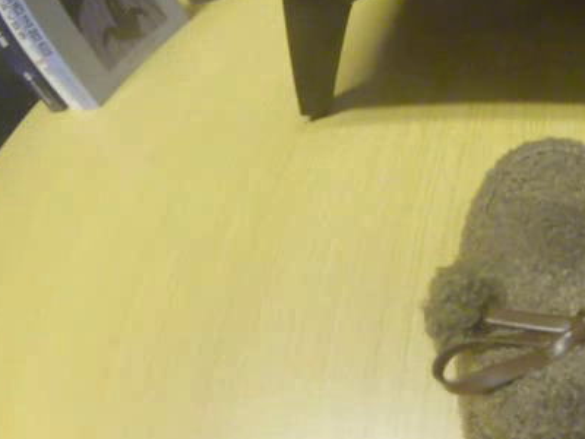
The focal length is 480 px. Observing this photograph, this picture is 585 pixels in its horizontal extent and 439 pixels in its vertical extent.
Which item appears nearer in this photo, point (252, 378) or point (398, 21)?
point (252, 378)

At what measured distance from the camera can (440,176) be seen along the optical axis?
0.695 feet

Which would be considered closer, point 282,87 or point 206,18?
point 282,87

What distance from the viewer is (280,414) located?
0.586 ft

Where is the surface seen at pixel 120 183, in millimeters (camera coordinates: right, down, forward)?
(-123, -31, 319)

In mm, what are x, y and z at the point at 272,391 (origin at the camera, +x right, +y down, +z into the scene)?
(-12, 77, 186)

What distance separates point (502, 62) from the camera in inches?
9.65

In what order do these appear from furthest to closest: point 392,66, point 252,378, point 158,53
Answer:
1. point 158,53
2. point 392,66
3. point 252,378

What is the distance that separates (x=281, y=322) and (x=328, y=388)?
3.9cm

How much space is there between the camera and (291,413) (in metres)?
0.177

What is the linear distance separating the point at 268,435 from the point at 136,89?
0.350 m

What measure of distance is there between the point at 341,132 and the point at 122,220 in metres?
0.149

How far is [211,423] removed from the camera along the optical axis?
19.0 centimetres

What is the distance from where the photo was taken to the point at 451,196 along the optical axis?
8.00 inches

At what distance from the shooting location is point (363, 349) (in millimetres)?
179

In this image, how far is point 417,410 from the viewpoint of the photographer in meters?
0.156

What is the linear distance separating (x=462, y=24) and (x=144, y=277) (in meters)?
0.258
